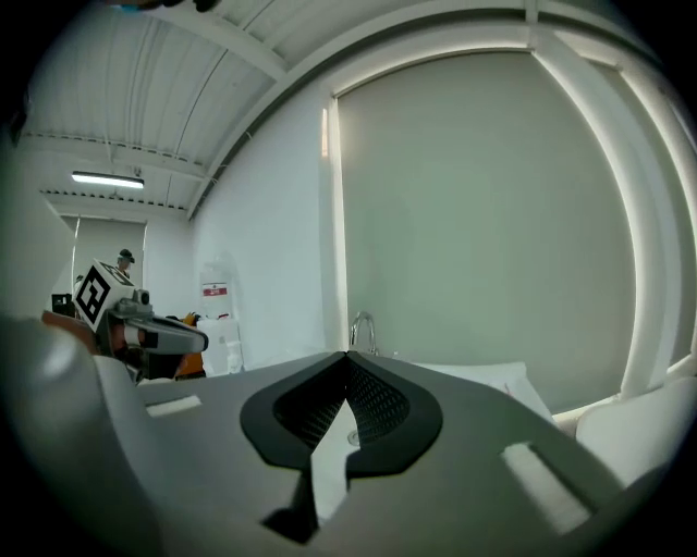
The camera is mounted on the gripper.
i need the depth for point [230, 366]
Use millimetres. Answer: 438 mm
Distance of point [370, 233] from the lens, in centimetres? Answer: 76.0 cm
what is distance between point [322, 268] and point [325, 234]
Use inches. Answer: 6.4 in
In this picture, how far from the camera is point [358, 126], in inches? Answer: 31.5 in
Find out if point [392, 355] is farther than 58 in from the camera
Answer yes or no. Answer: no
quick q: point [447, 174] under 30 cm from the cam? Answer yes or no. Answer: no
